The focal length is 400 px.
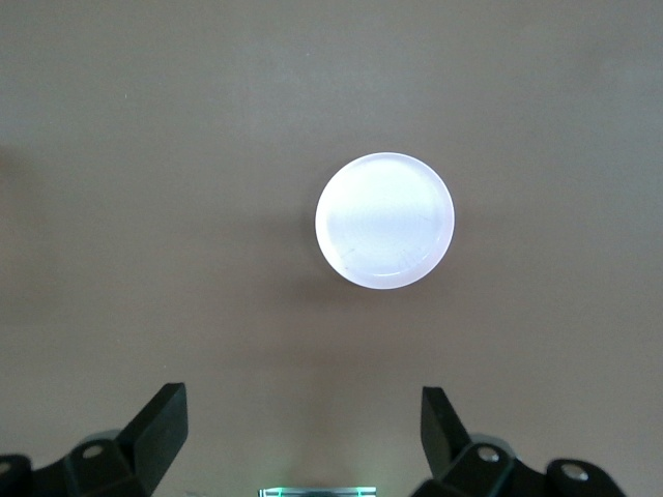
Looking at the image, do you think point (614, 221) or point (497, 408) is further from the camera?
point (497, 408)

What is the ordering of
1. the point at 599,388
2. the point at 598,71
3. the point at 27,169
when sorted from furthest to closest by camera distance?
the point at 599,388, the point at 27,169, the point at 598,71

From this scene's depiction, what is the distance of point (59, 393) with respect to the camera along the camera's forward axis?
0.621 meters

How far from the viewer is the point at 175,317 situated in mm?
588

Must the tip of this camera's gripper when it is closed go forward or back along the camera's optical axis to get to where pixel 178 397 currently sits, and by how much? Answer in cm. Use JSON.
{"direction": "back", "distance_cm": 2.2}

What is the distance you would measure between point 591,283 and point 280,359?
0.467 metres

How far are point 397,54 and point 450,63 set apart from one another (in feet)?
0.222

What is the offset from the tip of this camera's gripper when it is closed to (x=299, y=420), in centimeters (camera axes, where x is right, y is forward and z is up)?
(-4.3, 46.6, -20.9)

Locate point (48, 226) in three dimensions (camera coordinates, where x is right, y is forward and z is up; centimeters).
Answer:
(-40.0, 55.6, 3.4)

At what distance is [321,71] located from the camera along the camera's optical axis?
1.659 ft

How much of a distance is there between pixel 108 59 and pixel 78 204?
7.72 inches

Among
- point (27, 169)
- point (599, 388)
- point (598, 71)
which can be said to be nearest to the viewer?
point (598, 71)

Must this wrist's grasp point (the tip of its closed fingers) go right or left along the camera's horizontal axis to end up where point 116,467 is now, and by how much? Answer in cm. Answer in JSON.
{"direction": "left", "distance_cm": 4.2}

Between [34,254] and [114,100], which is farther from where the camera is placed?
[34,254]

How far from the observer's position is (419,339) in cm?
59.4

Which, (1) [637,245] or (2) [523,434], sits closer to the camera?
(1) [637,245]

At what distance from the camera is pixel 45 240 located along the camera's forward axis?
56.1 centimetres

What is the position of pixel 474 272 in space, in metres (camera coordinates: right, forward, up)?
(0.200, 0.569, -0.032)

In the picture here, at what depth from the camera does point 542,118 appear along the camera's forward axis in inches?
20.37

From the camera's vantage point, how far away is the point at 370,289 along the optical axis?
576 millimetres

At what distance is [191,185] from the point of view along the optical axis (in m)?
0.541

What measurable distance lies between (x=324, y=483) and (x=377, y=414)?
0.156m

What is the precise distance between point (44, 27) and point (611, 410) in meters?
0.963

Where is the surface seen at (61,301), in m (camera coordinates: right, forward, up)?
(-0.400, 0.584, -0.076)

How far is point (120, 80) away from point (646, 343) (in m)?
0.827

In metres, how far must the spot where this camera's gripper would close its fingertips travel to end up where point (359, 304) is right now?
0.421

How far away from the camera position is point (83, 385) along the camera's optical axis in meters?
0.617
